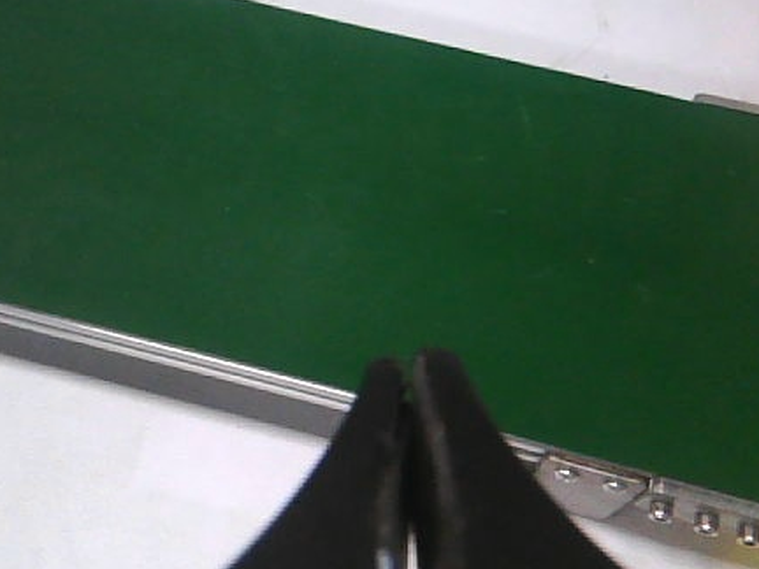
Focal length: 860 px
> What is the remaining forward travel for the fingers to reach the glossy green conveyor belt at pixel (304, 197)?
198 mm.
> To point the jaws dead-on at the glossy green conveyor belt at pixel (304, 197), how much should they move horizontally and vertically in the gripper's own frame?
42 mm left / 44 mm down.
